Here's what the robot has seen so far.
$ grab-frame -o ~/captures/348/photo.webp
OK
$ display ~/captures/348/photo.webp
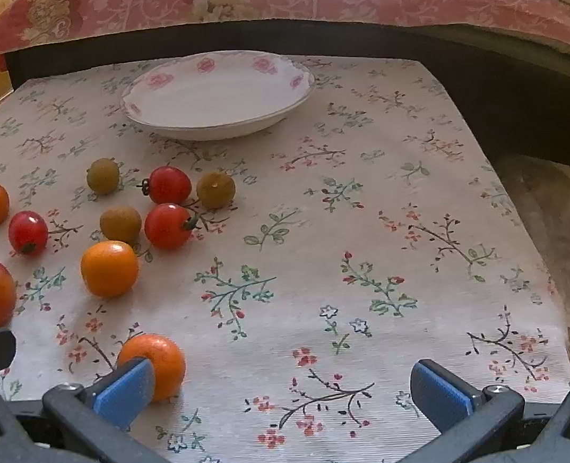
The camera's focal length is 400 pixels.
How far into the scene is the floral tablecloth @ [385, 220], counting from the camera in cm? 26.3 cm.
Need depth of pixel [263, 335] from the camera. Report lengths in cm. 19.9 cm.
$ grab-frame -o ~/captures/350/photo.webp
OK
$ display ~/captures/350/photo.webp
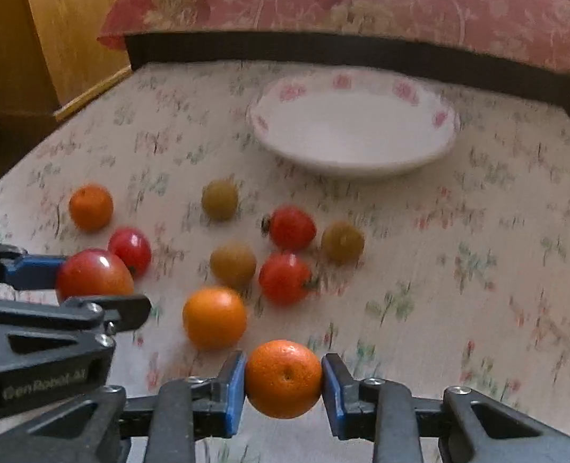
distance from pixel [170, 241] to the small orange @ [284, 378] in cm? 17.3 cm.
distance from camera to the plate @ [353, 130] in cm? 34.7 cm.
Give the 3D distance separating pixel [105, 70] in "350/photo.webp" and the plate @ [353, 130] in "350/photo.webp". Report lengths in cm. 81.1 cm.
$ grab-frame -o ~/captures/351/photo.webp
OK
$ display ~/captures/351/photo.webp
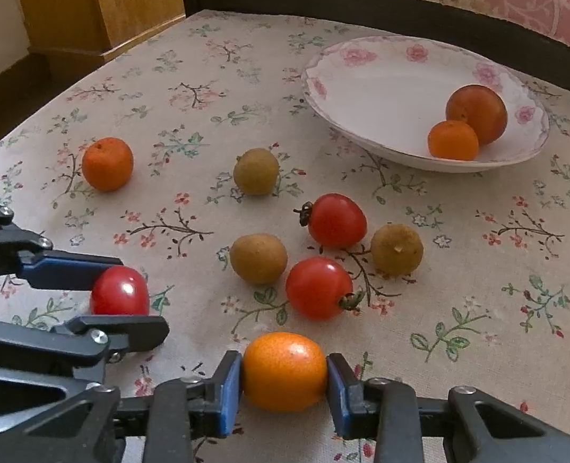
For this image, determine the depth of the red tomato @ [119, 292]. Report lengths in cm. 16.5 cm.
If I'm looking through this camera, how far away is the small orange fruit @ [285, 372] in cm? 12.4 cm.
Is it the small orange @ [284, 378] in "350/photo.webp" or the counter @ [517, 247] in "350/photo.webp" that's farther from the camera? The counter.
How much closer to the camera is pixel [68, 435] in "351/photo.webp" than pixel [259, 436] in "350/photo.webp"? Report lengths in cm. 10.3 cm.
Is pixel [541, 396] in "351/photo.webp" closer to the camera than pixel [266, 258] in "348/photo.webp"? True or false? True.
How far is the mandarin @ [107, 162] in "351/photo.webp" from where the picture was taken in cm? 23.3 cm.
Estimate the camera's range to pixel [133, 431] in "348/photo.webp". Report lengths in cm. 15.8 cm.
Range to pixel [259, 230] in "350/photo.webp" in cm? 27.3 cm.
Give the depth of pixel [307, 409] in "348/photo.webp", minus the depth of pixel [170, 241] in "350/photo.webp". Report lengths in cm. -10.0 cm.
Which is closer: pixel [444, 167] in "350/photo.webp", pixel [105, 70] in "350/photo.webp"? Pixel [444, 167] in "350/photo.webp".
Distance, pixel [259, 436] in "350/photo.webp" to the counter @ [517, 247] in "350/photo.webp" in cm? 21.0 cm.
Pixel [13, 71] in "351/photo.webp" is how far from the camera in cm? 92.1 cm.
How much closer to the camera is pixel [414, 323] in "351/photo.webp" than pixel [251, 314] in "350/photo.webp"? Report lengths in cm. 4.7 cm.
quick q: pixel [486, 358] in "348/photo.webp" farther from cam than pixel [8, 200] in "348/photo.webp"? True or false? False.
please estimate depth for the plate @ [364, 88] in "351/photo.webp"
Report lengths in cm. 29.9 cm.
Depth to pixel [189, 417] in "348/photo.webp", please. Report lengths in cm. 16.5 cm.
